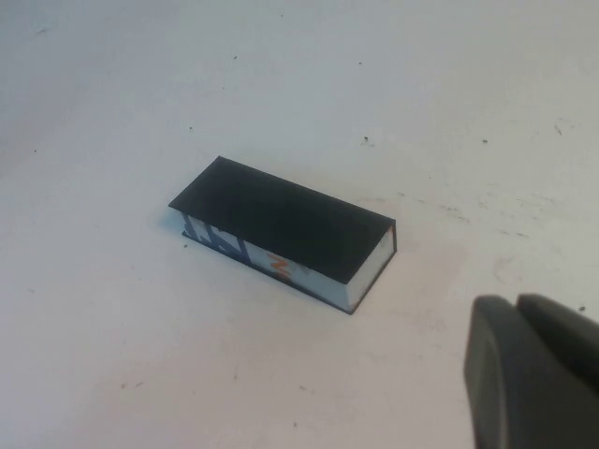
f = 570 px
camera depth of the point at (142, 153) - 59.2 cm.
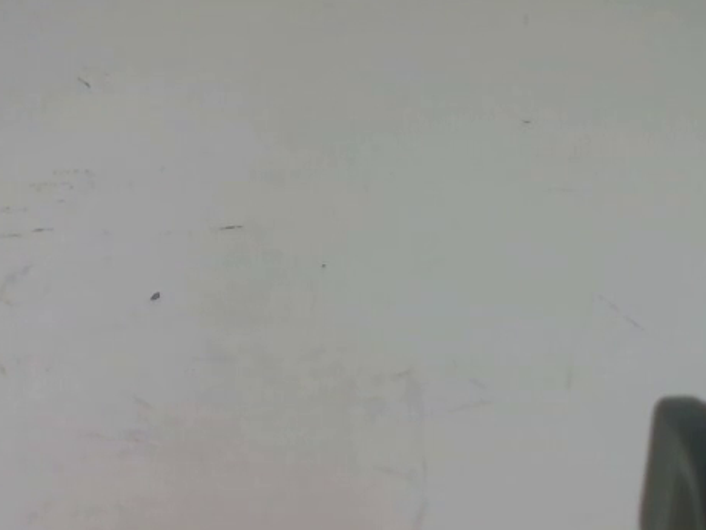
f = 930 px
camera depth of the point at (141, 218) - 39.1 cm.
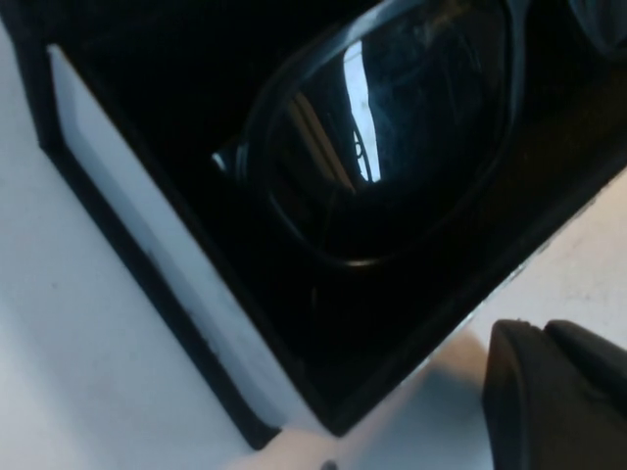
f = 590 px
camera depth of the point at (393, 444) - 11.5 cm.
